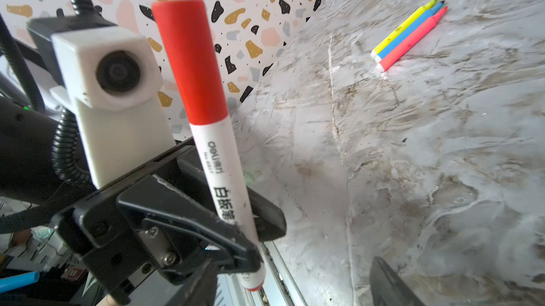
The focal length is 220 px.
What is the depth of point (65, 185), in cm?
15.8
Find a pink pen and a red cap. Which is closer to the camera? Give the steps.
Pink pen: pixel (408, 43), depth ~ 32.8 cm
Red cap: pixel (181, 19), depth ~ 6.6 cm
Compare the depths: 6.6 < 32.8
Closer: red cap
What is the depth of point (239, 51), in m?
0.64
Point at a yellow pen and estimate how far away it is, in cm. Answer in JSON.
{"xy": [427, 6], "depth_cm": 34.2}
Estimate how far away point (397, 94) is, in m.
0.30
